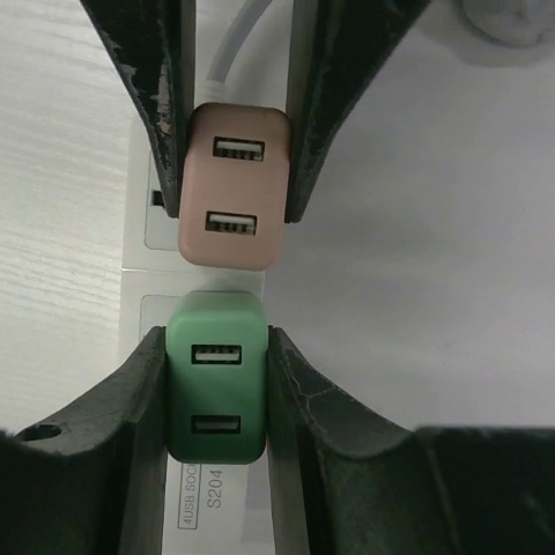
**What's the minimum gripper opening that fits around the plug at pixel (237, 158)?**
approx. 2.5 cm

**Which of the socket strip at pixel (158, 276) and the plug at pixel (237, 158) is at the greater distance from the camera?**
the socket strip

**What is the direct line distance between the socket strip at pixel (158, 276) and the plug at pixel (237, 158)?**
approx. 6.2 cm

